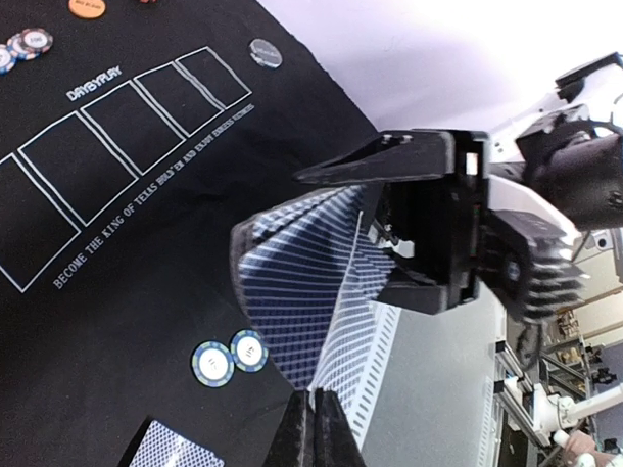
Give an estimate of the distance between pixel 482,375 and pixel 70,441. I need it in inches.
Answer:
27.6 in
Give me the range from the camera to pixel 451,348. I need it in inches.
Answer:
22.2 in
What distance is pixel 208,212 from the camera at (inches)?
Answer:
13.2 in
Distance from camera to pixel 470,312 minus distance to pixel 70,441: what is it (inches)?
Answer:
19.8 in
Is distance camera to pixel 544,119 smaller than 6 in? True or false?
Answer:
false
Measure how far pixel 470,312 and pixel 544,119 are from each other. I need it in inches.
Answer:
20.7 in
